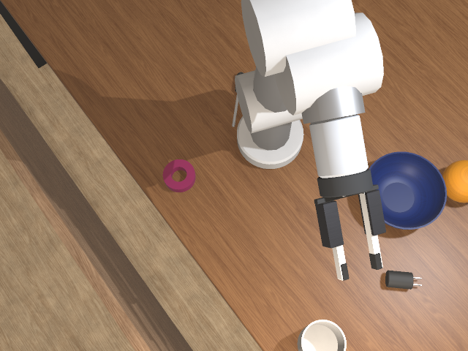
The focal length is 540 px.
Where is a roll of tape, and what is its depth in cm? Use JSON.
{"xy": [179, 167], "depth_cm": 109.4}
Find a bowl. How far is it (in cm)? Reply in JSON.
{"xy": [409, 189], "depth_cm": 108.0}
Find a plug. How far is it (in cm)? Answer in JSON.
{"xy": [400, 279], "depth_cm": 99.7}
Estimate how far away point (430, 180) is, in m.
1.06
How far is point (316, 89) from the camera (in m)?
0.65
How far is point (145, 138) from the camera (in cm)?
113.6
